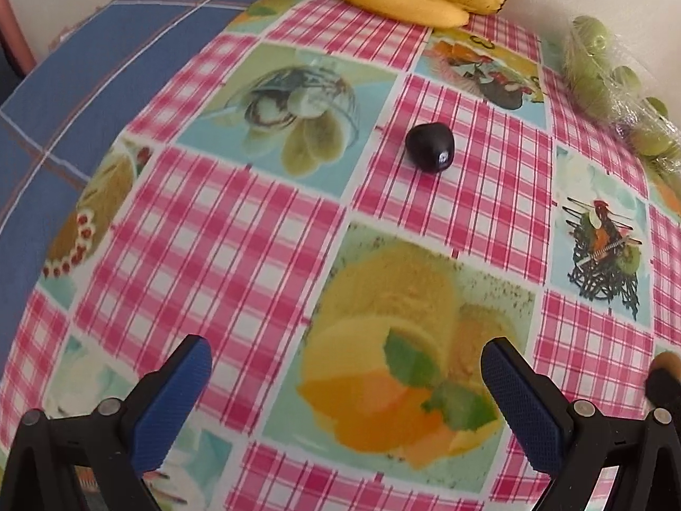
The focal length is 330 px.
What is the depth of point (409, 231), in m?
0.169
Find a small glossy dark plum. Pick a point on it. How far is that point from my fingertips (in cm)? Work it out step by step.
Where the fingertips would meet: at (343, 327), depth ≈ 13.1 cm
Small glossy dark plum: at (430, 147), depth ≈ 16.9 cm
Ahead = object depth − fingertip depth = 16.9 − 13.1 = 3.8 cm
Right of the fingertips ≈ 4.8 cm
Down from the fingertips ≈ -8.7 cm
Total distance = √(ahead² + right² + down²) = √(3.8² + 4.8² + (-8.7)²) = 10.6 cm
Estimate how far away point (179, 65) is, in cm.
21.3
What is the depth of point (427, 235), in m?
0.169
